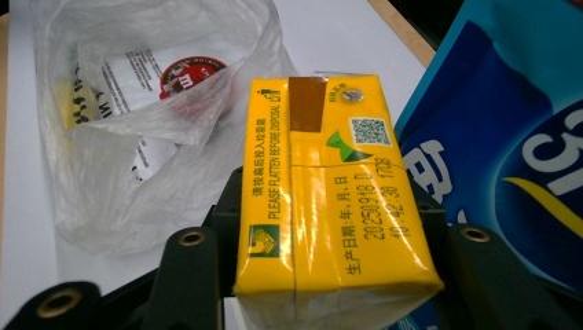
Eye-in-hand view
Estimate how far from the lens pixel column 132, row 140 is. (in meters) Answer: I'd estimate 0.216 m.
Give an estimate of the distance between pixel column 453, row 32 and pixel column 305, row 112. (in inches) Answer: Somewhere around 3.6 in.
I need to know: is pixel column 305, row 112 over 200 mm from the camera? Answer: No
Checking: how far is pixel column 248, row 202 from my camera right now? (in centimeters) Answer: Looks like 7.3 cm.
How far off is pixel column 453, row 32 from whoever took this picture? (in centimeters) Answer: It's 13.1 cm away.
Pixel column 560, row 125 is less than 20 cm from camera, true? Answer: Yes
